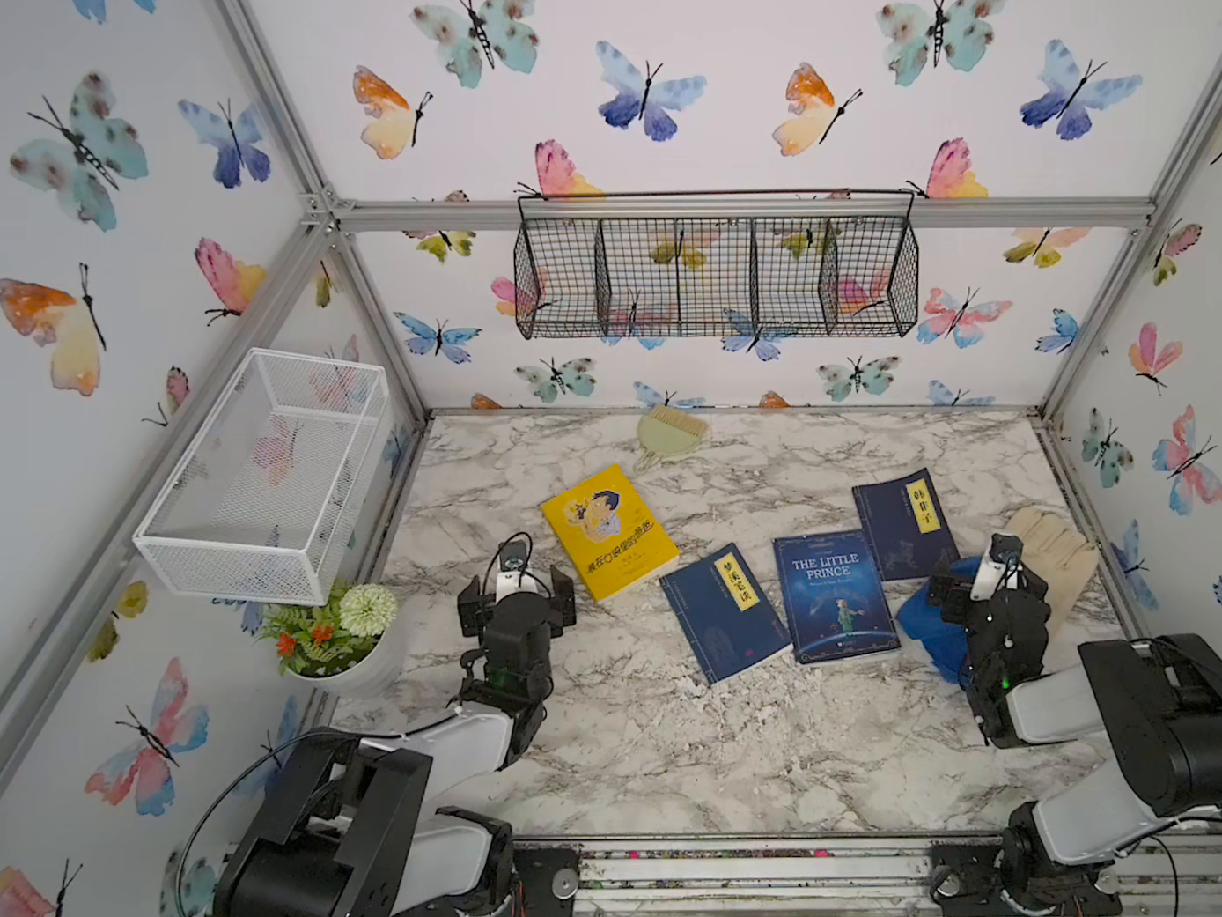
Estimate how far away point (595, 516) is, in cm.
106.1
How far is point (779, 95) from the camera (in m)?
0.855
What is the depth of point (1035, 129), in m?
0.888
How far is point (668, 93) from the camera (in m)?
0.854
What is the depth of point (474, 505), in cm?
110.4
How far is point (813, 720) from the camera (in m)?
0.877
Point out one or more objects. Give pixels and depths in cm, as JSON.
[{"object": "blue cloth", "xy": [921, 618], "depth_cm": 94.4}, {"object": "dark blue Chinese book", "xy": [732, 629], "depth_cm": 94.3}, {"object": "blue Little Prince book", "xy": [836, 607], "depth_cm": 96.8}, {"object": "dark blue horse-cover book", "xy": [902, 519], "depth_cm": 106.9}, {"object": "green scrub brush", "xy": [665, 432], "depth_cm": 120.3}, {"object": "potted flower plant", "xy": [349, 642], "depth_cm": 79.0}]
